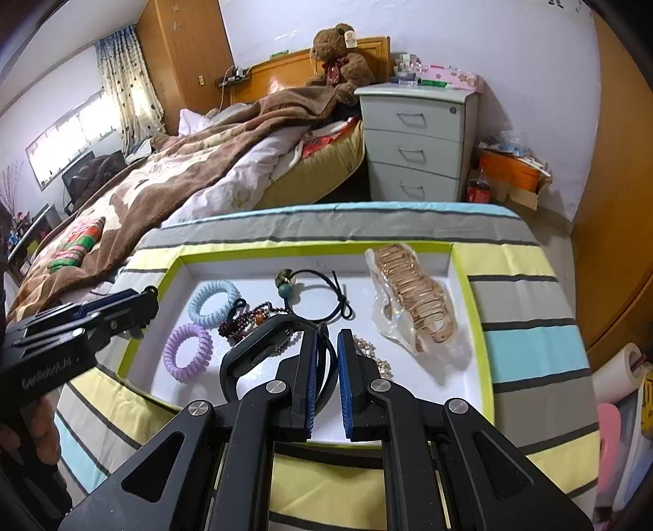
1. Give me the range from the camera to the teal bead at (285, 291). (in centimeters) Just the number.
21.0
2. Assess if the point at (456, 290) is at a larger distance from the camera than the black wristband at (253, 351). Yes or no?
yes
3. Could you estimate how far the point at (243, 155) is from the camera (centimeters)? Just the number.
66.4
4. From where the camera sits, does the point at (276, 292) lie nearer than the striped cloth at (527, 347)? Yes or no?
no
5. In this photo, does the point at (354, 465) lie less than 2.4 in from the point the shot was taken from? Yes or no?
no
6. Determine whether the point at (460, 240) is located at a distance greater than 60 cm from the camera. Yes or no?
no
